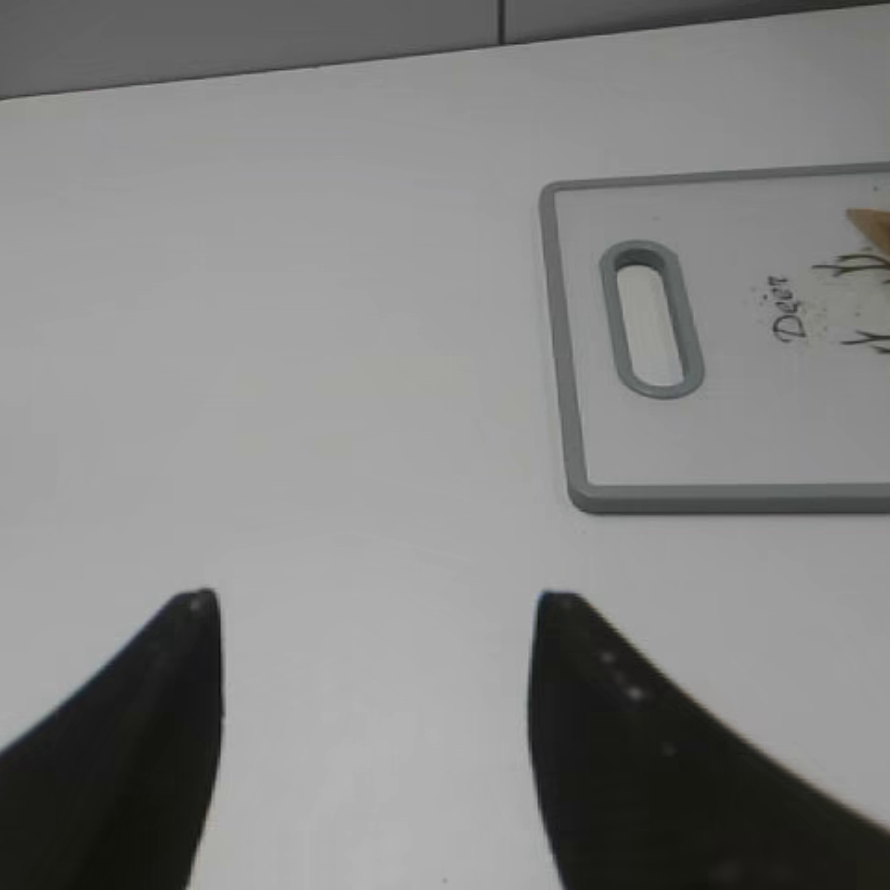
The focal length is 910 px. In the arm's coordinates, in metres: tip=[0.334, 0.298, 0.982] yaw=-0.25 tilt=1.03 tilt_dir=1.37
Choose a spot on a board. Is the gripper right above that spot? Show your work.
Board: at (742, 445)
Where the gripper would land: below the image
Error right in the image ≈ 0.149 m
Error up in the image ≈ 0.192 m
Image right, in the arm's axes = (cos(yaw), sin(yaw)) = (cos(-0.25), sin(-0.25)) = (0.969, -0.247)
Image up, in the arm's axes = (-sin(yaw), cos(yaw)) = (0.247, 0.969)
Move = error right * image right + error up * image up = 0.149 * (0.969, -0.247) + 0.192 * (0.247, 0.969) = (0.192, 0.149) m
Target = tip + move = (0.334, 0.298) + (0.192, 0.149) = (0.526, 0.447) m
Length of the move = sqrt(0.192^2 + 0.149^2) = 0.243 m
Lined up (within 0.02 m)? 0.243 >= 0.02, so no
